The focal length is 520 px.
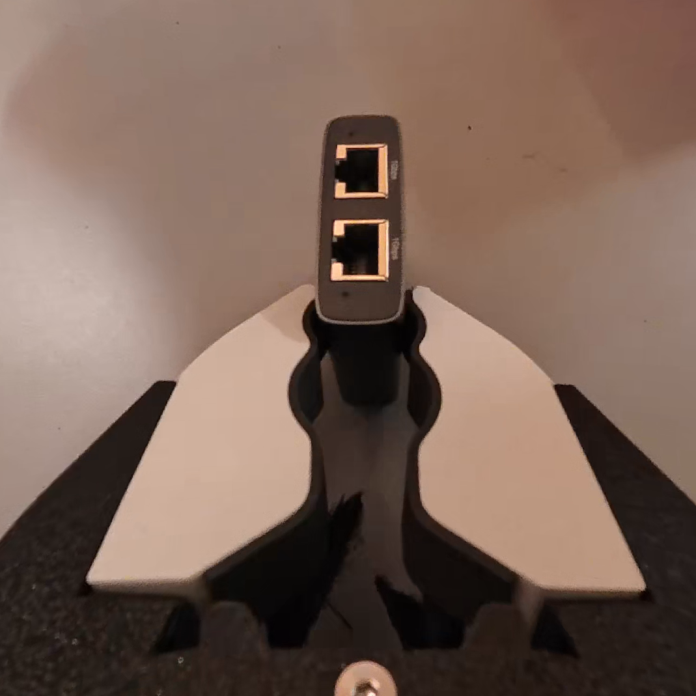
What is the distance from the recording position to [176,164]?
195 millimetres

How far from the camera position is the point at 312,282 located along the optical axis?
17.2cm

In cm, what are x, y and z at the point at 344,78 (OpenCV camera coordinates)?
(-0.1, -10.7, 20.4)

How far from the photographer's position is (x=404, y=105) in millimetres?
197

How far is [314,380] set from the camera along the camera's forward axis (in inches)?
4.10

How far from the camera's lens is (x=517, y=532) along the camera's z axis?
2.73 inches

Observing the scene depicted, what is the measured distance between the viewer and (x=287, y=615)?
137 millimetres

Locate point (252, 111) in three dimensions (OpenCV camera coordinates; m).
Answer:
(-0.037, -0.092, 0.202)

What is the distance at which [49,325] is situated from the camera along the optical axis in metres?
0.17

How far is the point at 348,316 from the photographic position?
10.2cm

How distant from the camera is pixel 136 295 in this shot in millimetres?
176
